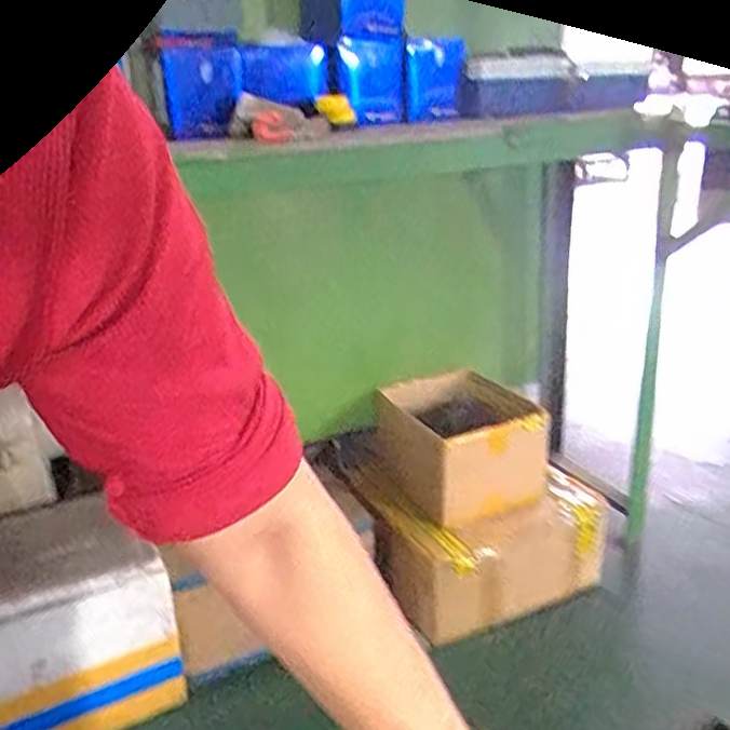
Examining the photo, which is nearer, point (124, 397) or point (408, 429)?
point (124, 397)

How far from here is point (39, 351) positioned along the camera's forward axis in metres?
0.233

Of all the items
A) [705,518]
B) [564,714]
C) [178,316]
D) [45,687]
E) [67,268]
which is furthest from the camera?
[705,518]

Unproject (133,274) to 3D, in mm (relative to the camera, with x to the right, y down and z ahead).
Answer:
(-74, -29, 238)

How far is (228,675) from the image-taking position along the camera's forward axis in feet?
4.666

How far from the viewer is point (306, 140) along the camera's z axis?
1141 millimetres

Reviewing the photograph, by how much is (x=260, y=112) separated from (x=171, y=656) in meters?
0.957

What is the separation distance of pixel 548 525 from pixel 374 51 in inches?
38.42

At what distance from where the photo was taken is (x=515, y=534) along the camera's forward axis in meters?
1.506

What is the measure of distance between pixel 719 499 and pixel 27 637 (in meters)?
1.660

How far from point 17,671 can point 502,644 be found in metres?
0.880

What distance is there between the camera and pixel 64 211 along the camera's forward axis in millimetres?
213

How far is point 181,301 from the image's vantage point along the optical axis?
0.266 metres

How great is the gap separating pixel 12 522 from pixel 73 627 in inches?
8.90

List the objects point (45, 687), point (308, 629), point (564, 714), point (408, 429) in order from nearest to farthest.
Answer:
point (308, 629) → point (45, 687) → point (564, 714) → point (408, 429)

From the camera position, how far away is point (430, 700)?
0.403 m

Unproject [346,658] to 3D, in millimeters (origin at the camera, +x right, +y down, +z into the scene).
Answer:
(-10, 150, 384)

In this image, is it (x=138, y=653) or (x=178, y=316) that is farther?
(x=138, y=653)

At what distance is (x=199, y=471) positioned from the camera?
0.992ft

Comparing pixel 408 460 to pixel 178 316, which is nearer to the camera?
pixel 178 316

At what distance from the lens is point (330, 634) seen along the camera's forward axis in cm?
38.2

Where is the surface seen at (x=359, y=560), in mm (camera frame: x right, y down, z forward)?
(-3, 103, 393)

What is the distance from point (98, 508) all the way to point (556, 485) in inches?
38.35
